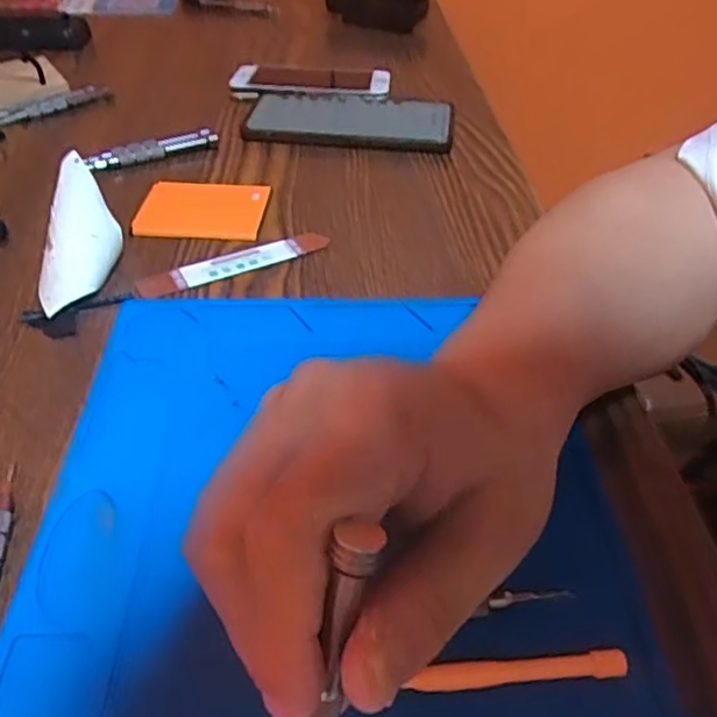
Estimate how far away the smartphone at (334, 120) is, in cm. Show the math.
Edge pixels: (246, 116), (452, 131)
Physical size parallel to the image plane ≈ 16.4 cm
Size in pixels = √((452 - 246)² + (131 - 116)²) = 207 px
Focal length ≈ 710 px
Depth = focal length × physical size / size in pixels = 710 × 16.4 / 207 = 56.3 cm
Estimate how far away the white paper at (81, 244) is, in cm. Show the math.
Edge pixels: (76, 150), (48, 318)
Physical size parallel to the image plane ≈ 9.7 cm
Size in pixels = √((76 - 48)² + (318 - 150)²) = 170 px
Depth = focal length × physical size / size in pixels = 710 × 9.7 / 170 = 40.5 cm
